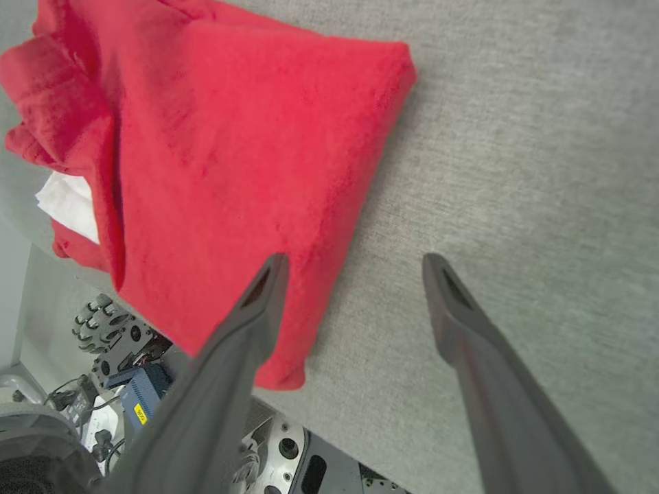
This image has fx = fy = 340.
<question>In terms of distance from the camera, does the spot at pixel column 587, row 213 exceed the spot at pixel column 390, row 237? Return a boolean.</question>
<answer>false</answer>
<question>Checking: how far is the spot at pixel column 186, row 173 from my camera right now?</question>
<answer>Roughly 16.2 cm from the viewpoint.</answer>
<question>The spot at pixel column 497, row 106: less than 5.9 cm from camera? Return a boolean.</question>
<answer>false</answer>
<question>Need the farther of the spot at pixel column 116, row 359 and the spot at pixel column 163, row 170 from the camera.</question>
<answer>the spot at pixel column 116, row 359</answer>
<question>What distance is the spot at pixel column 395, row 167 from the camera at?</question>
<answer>Estimated at 13.1 cm.</answer>
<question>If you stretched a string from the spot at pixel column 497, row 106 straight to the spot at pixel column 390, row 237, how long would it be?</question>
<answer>About 6.1 cm, straight-line.</answer>
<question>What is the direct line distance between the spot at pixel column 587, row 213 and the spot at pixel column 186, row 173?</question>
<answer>Estimated: 16.4 cm.</answer>
